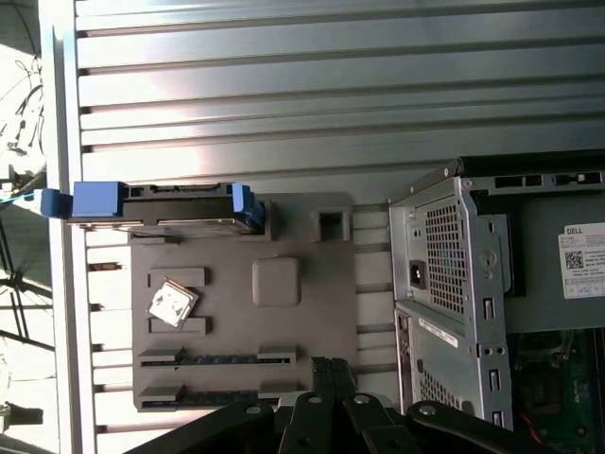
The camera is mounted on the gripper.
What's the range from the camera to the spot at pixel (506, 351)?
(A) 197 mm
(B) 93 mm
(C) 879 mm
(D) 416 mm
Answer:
A
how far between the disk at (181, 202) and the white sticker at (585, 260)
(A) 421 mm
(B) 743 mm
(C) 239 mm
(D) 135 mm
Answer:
C
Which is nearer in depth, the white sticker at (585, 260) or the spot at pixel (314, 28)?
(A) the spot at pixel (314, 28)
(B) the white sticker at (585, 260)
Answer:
B
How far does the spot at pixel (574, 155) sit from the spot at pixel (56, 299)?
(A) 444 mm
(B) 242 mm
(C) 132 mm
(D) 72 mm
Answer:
A
